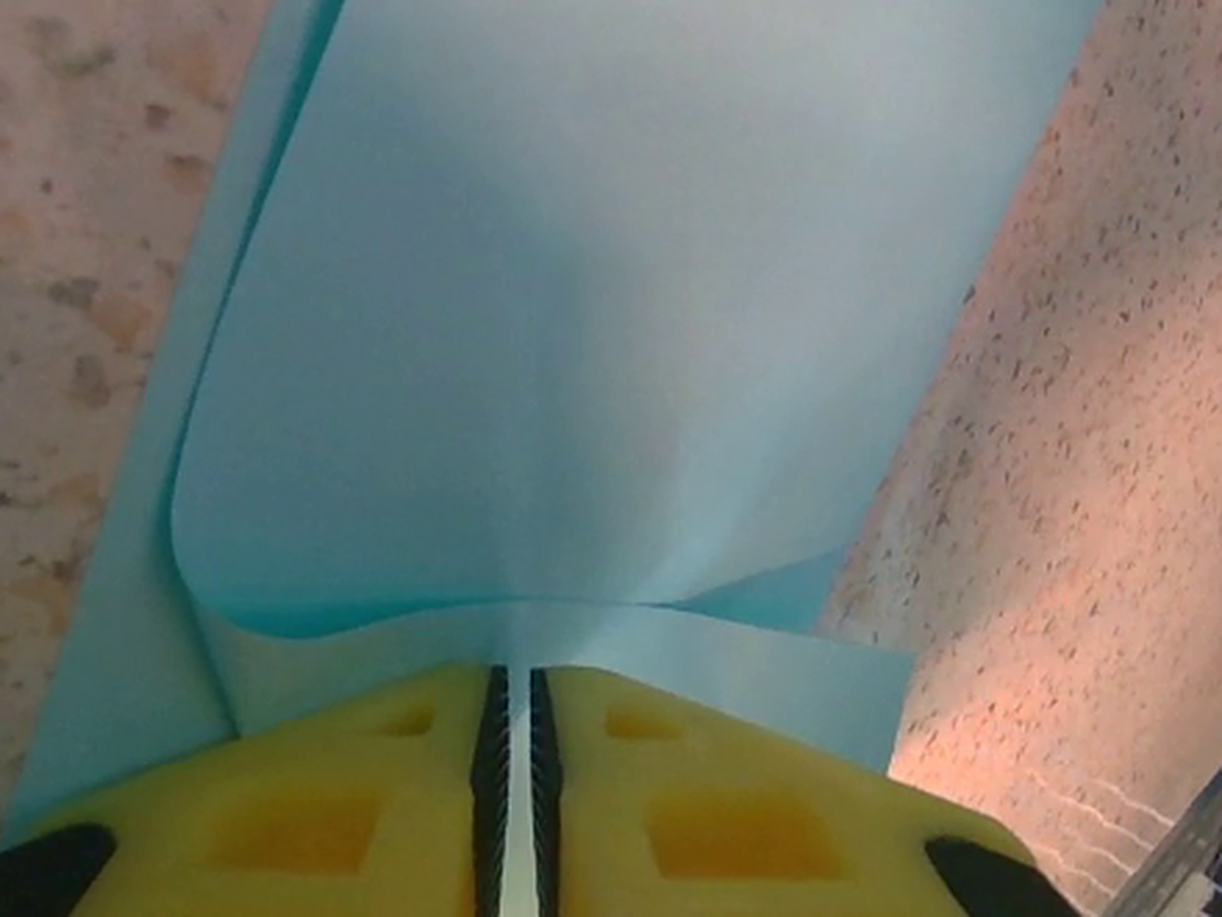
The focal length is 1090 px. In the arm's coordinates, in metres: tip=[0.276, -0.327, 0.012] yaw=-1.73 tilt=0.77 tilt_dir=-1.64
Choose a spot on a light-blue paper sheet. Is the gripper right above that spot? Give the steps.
Light-blue paper sheet: at (609, 193)
Going straight down, the gripper lands at: (501, 703)
Gap right in the image ≈ 0.012 m
Gap up in the image ≈ 0.044 m
Image right, in the arm's axes = (cos(yaw), sin(yaw)) = (cos(-1.73), sin(-1.73)) = (-0.159, -0.987)
Image up, in the arm's axes = (-sin(yaw), cos(yaw)) = (0.987, -0.159)
Move = gap right · image right + gap up · image up = 0.012 · (-0.159, -0.987) + 0.044 · (0.987, -0.159) = (0.042, -0.019) m
New position = tip + move = (0.276, -0.327) + (0.042, -0.019) = (0.318, -0.346) m
Distance to move = √(0.042² + (-0.019)²) = 0.046 m
Lined up (within 0.02 m)? 0.046 ≥ 0.02, so no
